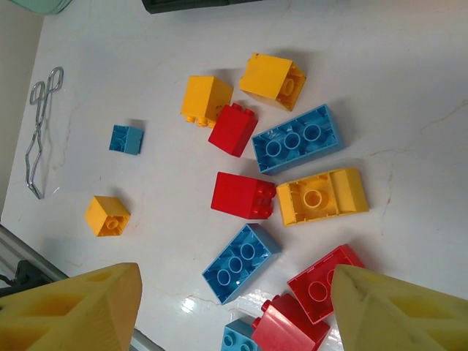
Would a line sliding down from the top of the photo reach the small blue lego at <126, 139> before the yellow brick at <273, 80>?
no
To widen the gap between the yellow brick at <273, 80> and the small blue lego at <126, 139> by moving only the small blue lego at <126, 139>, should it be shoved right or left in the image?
left
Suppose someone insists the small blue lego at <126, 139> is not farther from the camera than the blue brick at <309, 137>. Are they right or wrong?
wrong
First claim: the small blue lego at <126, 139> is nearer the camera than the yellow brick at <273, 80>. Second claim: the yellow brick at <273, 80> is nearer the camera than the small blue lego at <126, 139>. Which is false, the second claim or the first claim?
the first claim
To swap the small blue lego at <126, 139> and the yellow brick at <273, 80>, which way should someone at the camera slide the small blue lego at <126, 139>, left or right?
right
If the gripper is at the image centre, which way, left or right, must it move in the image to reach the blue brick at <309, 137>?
right
